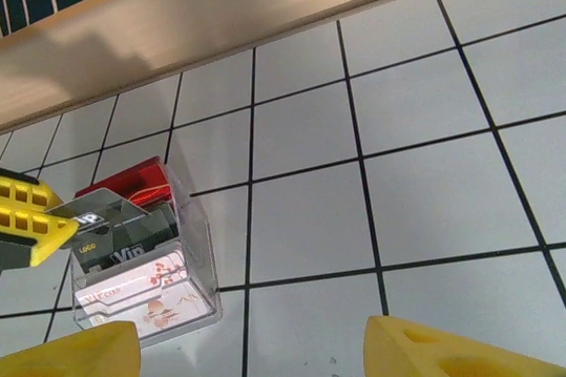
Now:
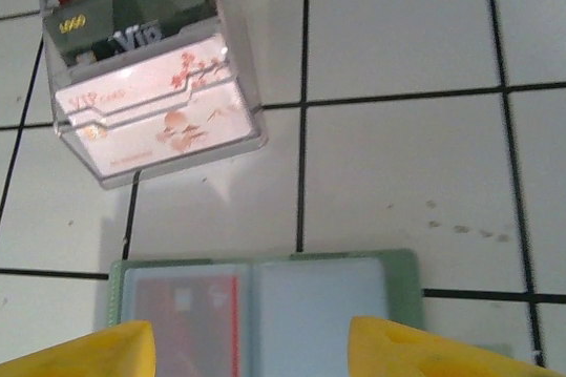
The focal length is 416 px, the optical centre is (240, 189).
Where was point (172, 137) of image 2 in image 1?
[154, 317]
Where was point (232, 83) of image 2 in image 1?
[188, 282]
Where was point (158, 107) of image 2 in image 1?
[142, 299]
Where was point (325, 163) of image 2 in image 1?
[261, 331]
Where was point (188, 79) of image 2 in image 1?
[161, 278]
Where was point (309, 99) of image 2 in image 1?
[251, 282]
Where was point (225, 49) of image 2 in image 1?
[183, 259]
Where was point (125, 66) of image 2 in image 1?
[120, 273]
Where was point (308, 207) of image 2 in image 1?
[249, 367]
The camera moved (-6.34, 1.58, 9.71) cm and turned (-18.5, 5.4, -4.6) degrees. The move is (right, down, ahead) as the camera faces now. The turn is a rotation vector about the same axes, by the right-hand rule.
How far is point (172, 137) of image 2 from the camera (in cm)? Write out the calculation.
In image 1: (154, 317)
Lens distortion: small
With the camera's turn undone = (154, 317) rotated by (18.5, -5.4, 4.6) degrees = (112, 172)
Parallax in x = 112 - 172 = -60 px
Pixels from centre = 112 - 240 = -128 px
Depth = (focal length · move right - pixels from centre · move ahead) / parallax = (416 · (-6.34) - (-128) · 9.71) / (-60) = (-2637.44 - (-1242.88)) / (-60) = -1394.56 / (-60) = 23.2 cm
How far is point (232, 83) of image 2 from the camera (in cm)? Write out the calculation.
In image 1: (188, 282)
Lens distortion: small
With the camera's turn undone = (188, 282) rotated by (18.5, -5.4, 4.6) degrees = (147, 140)
Parallax in x = 147 - 232 = -85 px
Pixels from centre = 147 - 240 = -93 px
Depth = (focal length · move right - pixels from centre · move ahead) / parallax = (416 · (-6.34) - (-93) · 9.71) / (-85) = (-2637.44 - (-903.03)) / (-85) = -1734.41 / (-85) = 20.4 cm
